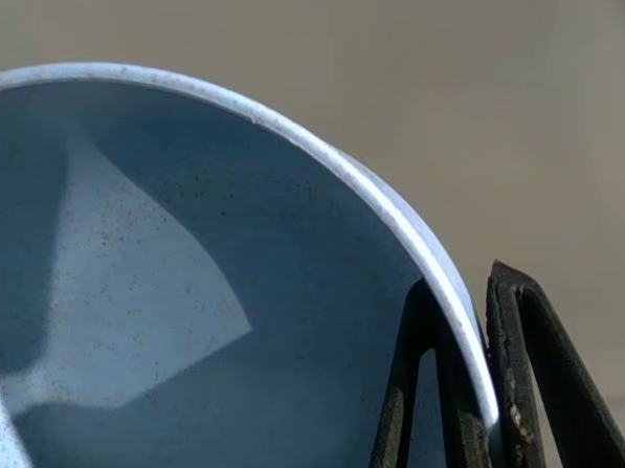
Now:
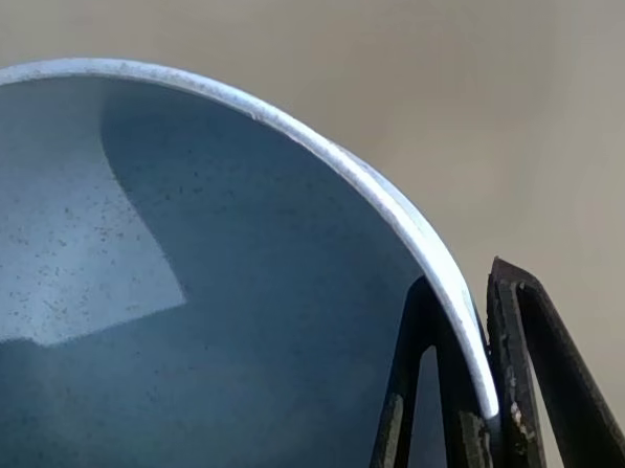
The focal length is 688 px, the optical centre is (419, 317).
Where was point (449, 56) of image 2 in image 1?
[254, 23]
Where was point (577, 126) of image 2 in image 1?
[364, 61]
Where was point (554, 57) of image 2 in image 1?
[325, 7]
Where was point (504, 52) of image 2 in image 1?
[289, 12]
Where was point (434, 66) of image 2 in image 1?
[247, 34]
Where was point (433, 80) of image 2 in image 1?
[250, 45]
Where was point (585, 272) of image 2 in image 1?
[420, 188]
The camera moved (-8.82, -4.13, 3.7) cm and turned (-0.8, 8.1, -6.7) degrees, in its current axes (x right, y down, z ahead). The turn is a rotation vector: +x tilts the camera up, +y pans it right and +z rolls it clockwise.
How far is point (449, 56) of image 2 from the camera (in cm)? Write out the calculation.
In image 1: (254, 23)
Lens distortion: small
With the camera's turn undone = (254, 23) rotated by (0.8, -8.1, 6.7) degrees = (184, -25)
Disparity in x = 184 − 449 = -265 px
Pixels from centre = 184 − 419 = -235 px
Depth = (focal length × move right − pixels from centre × move ahead) ÷ disparity = (688 × (-8.82) − (-235) × 3.7) ÷ (-265) = (-6068.16 − (-869.5)) ÷ (-265) = -5198.66 ÷ (-265) = 19.6 cm
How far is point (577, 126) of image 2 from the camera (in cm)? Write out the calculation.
In image 1: (364, 61)
Lens distortion: small
With the camera's turn undone = (364, 61) rotated by (0.8, -8.1, 6.7) degrees = (296, 35)
Disparity in x = 296 − 577 = -281 px
Pixels from centre = 296 − 419 = -123 px
Depth = (focal length × move right − pixels from centre × move ahead) ÷ disparity = (688 × (-8.82) − (-123) × 3.7) ÷ (-281) = (-6068.16 − (-455.1)) ÷ (-281) = -5613.06 ÷ (-281) = 20.0 cm
